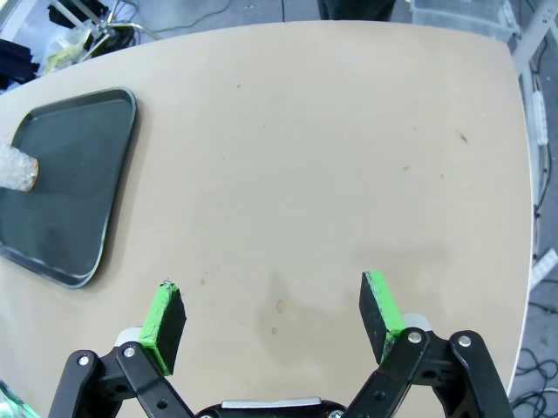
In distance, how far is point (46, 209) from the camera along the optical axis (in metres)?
0.366

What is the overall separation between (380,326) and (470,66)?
297mm

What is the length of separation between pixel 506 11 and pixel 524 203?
1518 millimetres

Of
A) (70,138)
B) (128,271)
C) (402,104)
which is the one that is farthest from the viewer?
(70,138)

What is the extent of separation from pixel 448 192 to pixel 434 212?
0.023 meters

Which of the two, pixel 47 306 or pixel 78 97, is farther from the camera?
pixel 78 97

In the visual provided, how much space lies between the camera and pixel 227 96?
0.321 metres

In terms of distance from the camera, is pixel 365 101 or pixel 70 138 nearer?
pixel 365 101

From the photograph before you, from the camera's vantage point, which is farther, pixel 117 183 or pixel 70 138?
pixel 70 138

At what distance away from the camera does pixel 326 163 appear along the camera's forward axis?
279 millimetres

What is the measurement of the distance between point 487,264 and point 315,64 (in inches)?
10.05

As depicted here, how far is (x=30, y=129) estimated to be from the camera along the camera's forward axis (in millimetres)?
425

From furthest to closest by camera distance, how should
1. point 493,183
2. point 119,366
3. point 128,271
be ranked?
point 128,271, point 493,183, point 119,366

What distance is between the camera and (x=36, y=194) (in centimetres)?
38.1

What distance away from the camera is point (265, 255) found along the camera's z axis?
0.908ft

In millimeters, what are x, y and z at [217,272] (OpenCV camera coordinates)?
(-57, 52, 285)

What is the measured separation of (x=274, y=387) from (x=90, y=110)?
1.385 feet

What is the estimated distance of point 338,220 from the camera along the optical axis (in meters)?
0.267

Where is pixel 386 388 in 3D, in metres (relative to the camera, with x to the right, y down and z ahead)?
(0.027, 0.044, 0.069)

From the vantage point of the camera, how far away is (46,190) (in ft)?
1.227

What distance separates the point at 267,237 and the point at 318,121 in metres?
0.119

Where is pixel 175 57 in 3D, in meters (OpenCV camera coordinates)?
(-0.133, -0.203, 0.356)

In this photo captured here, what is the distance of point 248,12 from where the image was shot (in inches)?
57.82
